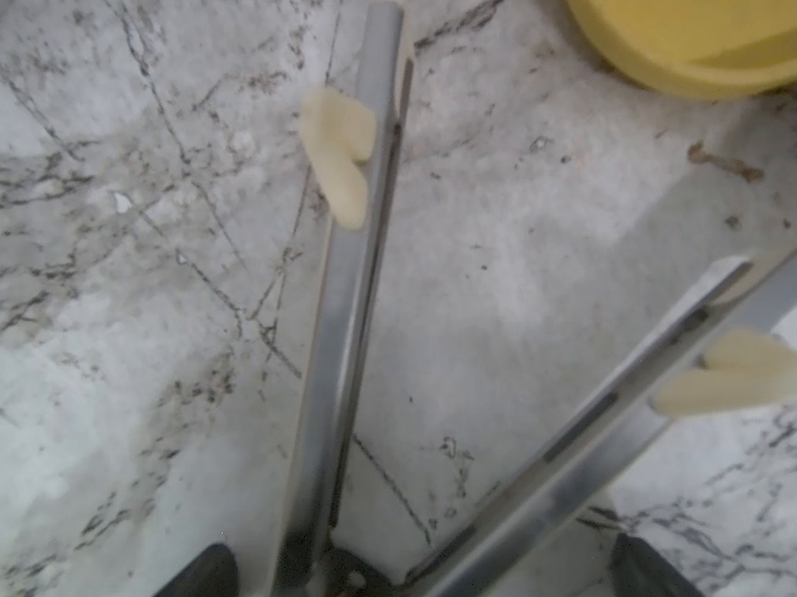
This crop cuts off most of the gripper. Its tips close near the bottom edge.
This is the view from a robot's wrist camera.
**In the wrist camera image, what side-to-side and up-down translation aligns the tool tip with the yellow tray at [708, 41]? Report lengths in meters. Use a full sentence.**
For a straight-on approach to the yellow tray, shift the end effector 0.061 m to the right and 0.102 m up.

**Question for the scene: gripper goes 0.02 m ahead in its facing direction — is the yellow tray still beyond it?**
Yep.

